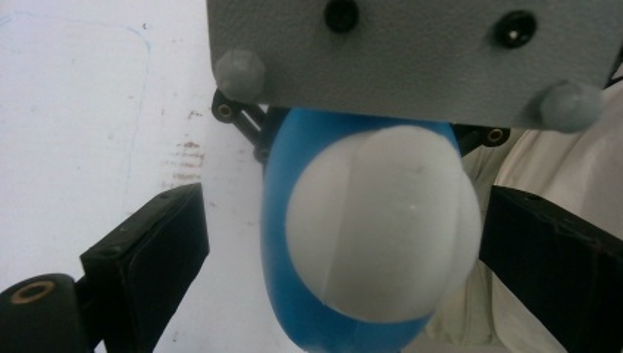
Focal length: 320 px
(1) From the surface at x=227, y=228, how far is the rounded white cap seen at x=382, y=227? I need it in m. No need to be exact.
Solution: 0.29
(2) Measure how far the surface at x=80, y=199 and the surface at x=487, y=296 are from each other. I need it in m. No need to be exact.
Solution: 0.50
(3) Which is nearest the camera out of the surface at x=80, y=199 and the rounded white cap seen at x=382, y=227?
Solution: rounded white cap seen at x=382, y=227
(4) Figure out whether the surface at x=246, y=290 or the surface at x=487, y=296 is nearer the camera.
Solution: surface at x=246, y=290
